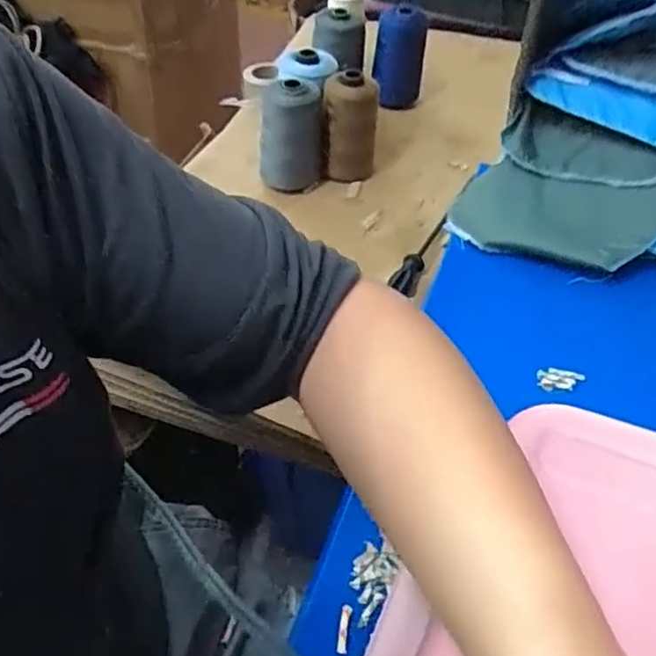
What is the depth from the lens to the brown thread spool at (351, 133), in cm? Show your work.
Edges: (351, 69), (351, 183)
Real span across the view ~ 12.6 cm
Apparent span = 183 - 69 = 114 px
Focal length ~ 630 px
Depth = focal length * real span / apparent span = 630 * 12.6 / 114 = 69.6 cm
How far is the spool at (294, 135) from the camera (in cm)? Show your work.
Edges: (290, 77), (290, 193)
Real span across the view ~ 12.8 cm
Apparent span = 193 - 77 = 116 px
Depth = focal length * real span / apparent span = 630 * 12.8 / 116 = 69.5 cm
